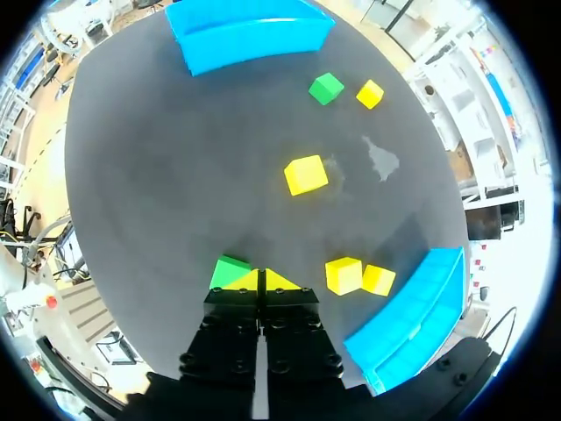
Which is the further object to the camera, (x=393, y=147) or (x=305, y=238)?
(x=393, y=147)

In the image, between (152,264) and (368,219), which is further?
(368,219)

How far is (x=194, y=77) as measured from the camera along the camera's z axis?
0.631 feet

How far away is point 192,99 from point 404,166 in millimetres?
306

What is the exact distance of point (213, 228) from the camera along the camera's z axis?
0.178 meters

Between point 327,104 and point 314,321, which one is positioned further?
point 327,104

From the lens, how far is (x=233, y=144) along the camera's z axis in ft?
0.622

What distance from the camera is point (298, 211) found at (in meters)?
0.190

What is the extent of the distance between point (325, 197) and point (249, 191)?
0.082m

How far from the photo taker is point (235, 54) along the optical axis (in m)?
0.185

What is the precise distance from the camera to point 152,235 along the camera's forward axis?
168 mm

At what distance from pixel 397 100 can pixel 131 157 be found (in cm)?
42.2

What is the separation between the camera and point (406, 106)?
0.238 m

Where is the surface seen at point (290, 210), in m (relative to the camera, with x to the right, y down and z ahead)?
(0.021, 0.005, 0.189)

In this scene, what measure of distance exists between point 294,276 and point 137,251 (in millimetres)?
176

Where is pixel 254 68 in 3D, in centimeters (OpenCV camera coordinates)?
(-2.1, -18.8, 20.5)

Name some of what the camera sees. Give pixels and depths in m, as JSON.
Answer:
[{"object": "lone yellow cube", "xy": [306, 174], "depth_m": 0.166}]

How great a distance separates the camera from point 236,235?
0.590 feet
